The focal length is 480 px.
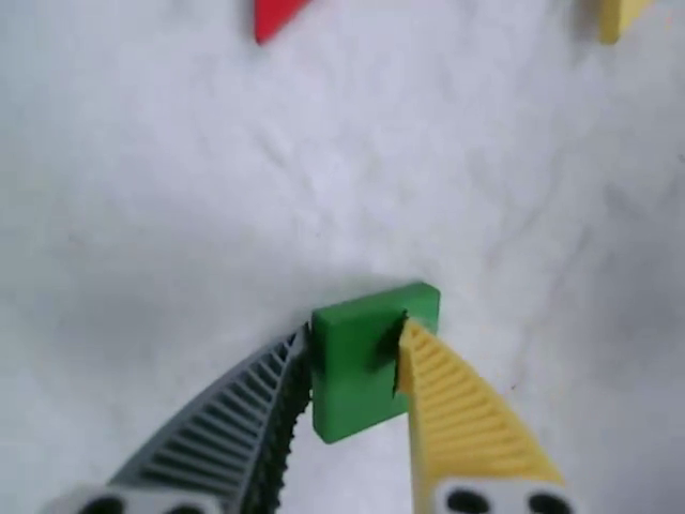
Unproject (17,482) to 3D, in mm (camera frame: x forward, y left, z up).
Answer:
(162, 110, -75)

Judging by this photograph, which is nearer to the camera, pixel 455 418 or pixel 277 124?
pixel 455 418

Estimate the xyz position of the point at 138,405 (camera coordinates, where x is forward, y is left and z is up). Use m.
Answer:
(0.148, 0.062, -0.045)

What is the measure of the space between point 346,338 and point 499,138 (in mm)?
61

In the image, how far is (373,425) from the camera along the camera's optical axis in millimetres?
135

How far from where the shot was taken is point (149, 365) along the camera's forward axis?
143 mm

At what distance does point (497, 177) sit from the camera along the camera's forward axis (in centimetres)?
12.0

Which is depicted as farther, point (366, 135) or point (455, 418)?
point (366, 135)

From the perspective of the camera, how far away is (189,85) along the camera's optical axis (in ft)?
0.373

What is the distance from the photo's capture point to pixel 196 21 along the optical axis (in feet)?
0.357

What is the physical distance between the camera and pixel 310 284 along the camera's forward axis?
0.433ft

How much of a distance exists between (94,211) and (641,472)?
0.180 meters

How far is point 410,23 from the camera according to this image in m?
0.108

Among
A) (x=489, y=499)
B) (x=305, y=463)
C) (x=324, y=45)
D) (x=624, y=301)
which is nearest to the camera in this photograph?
(x=489, y=499)

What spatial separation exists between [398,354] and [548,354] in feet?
0.156

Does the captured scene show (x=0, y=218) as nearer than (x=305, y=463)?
Yes

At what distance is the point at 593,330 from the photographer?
13.5 centimetres

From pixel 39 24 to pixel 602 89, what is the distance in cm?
13.0

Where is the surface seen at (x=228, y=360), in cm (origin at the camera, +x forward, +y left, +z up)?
(14.2, 3.3, -3.0)

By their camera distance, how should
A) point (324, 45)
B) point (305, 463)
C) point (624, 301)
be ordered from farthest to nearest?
point (305, 463) → point (624, 301) → point (324, 45)

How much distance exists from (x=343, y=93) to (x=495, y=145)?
3.9 cm

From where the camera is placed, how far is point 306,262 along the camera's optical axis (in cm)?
13.0
